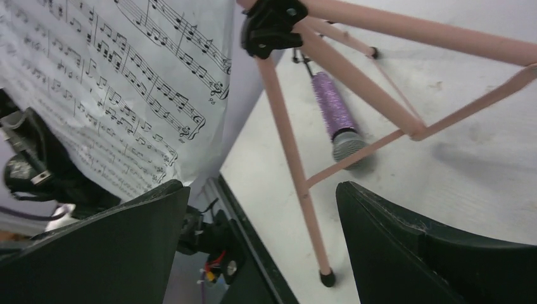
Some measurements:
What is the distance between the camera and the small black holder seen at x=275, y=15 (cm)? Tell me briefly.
Looks like 18.8 cm.
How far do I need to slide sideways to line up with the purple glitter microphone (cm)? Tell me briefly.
Around 11.5 cm right.
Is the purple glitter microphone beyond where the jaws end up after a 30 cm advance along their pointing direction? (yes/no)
No
